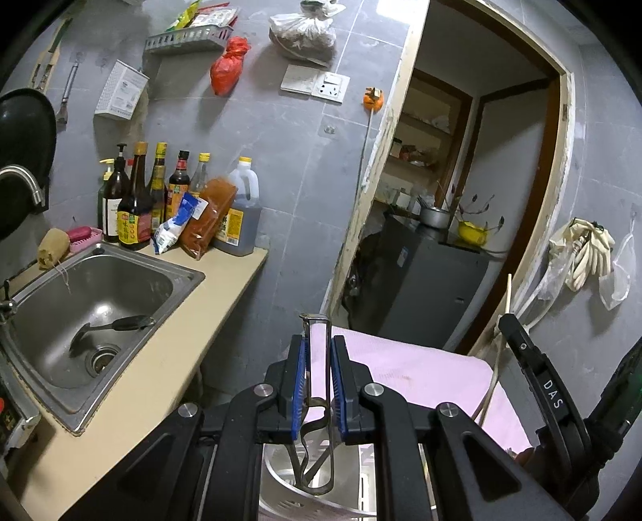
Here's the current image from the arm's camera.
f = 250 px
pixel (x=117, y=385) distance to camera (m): 0.212
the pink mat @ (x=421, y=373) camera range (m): 0.402
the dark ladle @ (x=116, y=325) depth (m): 0.316
